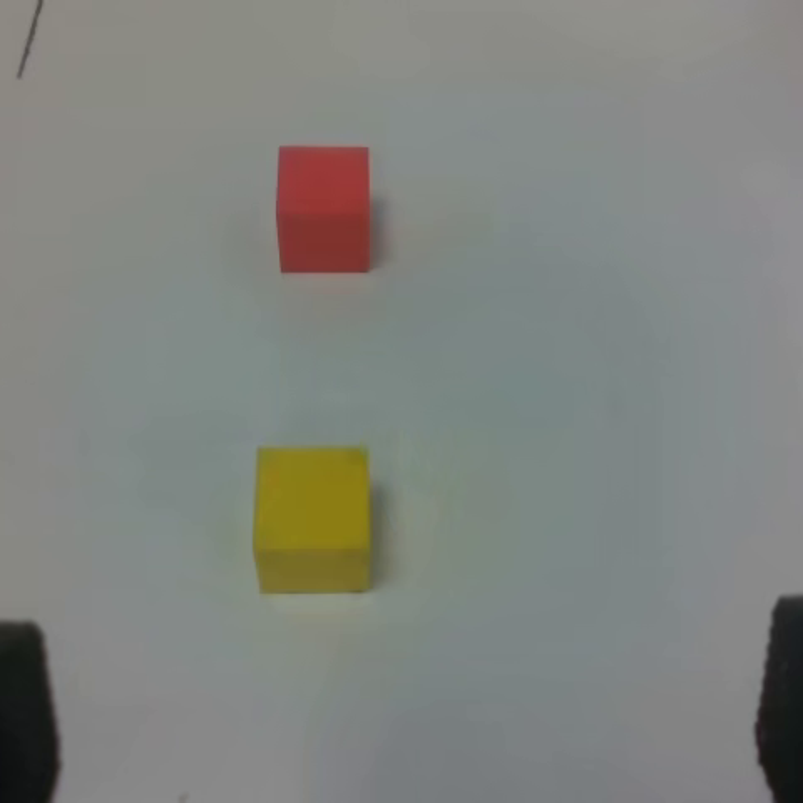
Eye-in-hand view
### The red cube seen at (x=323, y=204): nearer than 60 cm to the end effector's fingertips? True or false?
True

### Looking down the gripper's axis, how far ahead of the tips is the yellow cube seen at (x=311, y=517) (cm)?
20.9

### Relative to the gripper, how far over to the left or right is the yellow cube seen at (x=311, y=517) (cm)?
left by 1.4

